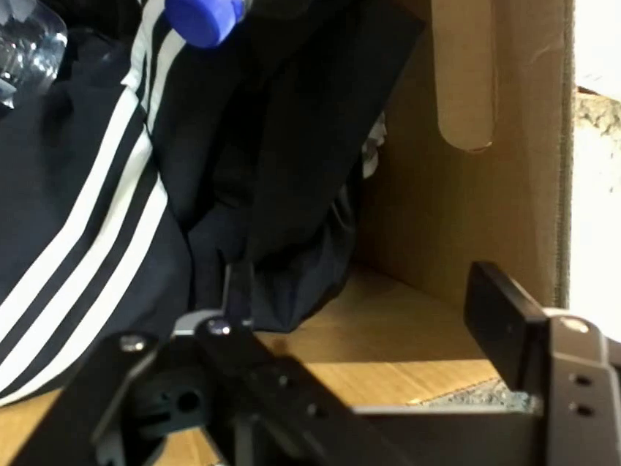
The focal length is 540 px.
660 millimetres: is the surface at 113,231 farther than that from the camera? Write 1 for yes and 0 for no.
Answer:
0
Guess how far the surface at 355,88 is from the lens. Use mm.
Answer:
roughly 293 millimetres
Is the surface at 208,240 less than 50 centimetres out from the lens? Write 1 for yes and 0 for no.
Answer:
1
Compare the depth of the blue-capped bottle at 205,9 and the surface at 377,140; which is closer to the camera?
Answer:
the blue-capped bottle at 205,9
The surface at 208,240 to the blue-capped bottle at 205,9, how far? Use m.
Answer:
roughly 0.132 metres
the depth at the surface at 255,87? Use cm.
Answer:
roughly 27.5 centimetres
